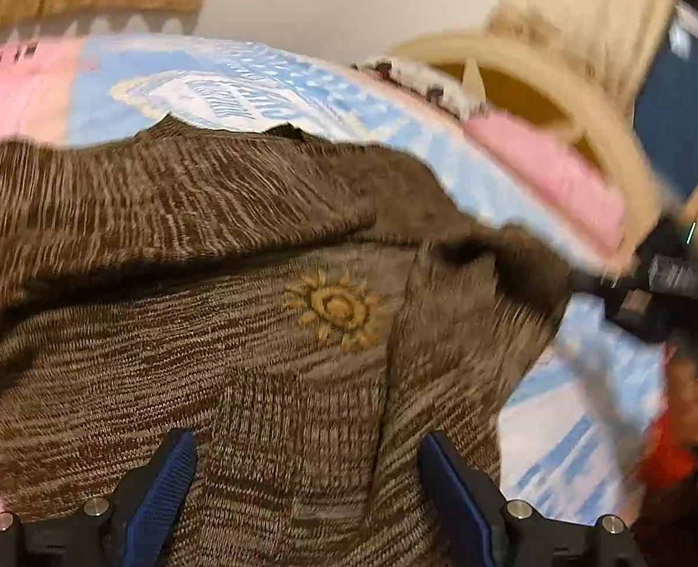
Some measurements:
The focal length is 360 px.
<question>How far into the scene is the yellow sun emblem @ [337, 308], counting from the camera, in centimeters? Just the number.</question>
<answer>17.5</answer>
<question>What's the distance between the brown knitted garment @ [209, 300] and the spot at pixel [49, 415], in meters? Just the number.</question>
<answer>0.083</answer>
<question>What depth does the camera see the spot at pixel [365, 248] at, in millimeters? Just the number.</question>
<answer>226</answer>
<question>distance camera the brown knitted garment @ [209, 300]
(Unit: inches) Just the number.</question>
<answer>5.8</answer>
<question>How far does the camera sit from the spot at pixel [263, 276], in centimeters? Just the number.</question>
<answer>17.1</answer>
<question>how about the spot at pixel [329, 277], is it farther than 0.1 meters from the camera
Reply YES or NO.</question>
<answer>YES.</answer>
